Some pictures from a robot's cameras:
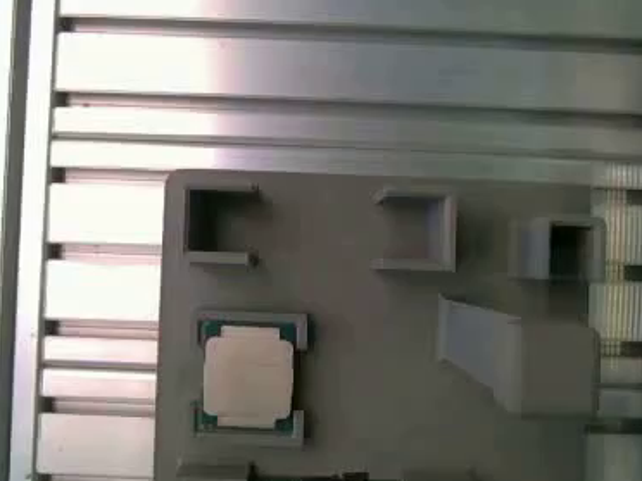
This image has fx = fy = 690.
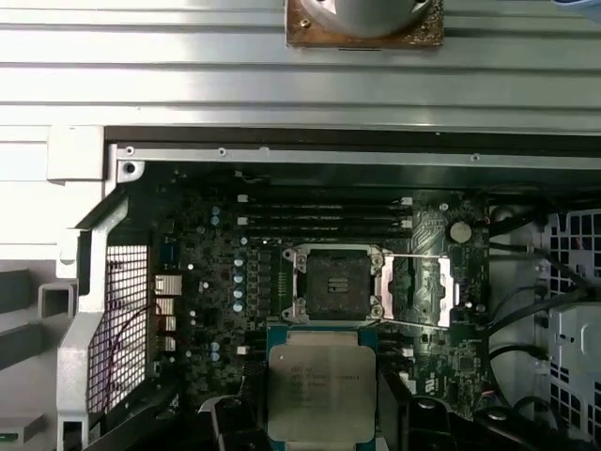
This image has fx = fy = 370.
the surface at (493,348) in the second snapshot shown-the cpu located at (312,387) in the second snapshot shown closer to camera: The cpu located at (312,387) in the second snapshot shown
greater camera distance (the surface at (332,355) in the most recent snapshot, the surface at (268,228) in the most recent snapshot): The surface at (268,228) in the most recent snapshot
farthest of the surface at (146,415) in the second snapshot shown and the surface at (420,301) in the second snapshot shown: The surface at (420,301) in the second snapshot shown
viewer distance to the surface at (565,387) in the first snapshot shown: 8.3 in
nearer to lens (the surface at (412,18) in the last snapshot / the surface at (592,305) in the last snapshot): The surface at (592,305) in the last snapshot
